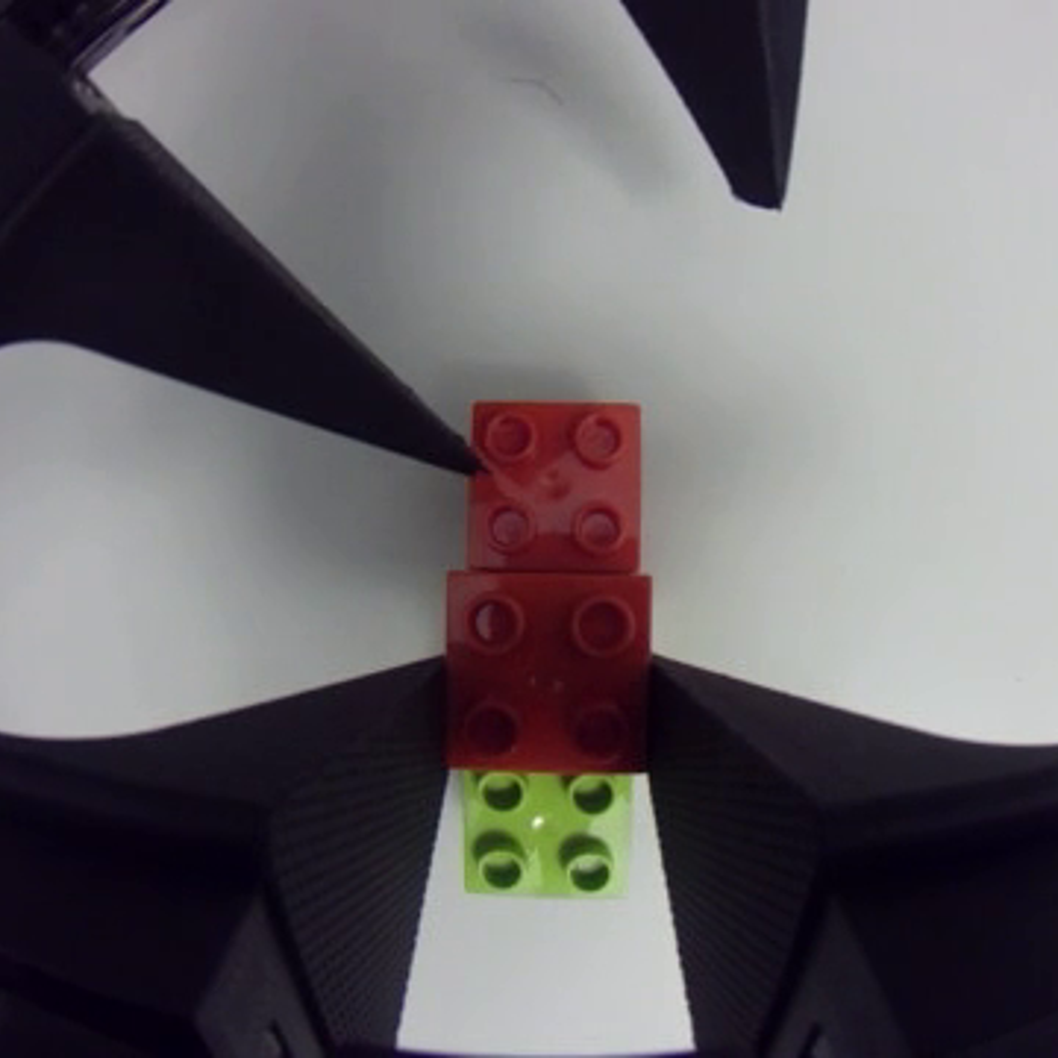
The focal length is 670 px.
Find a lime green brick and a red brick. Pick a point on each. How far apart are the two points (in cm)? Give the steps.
Lime green brick: pixel (551, 827), depth ≈ 11.3 cm
Red brick: pixel (556, 480), depth ≈ 11.9 cm
Gap across the image ≈ 6.4 cm
Depth gap = 11.9 - 11.3 = 0.6 cm
Distance = √(gap across the image² + depth gap²) = √(6.4² + 0.6²) = 6.4 cm
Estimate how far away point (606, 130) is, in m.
0.163
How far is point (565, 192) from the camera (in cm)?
16.1
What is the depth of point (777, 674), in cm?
13.9
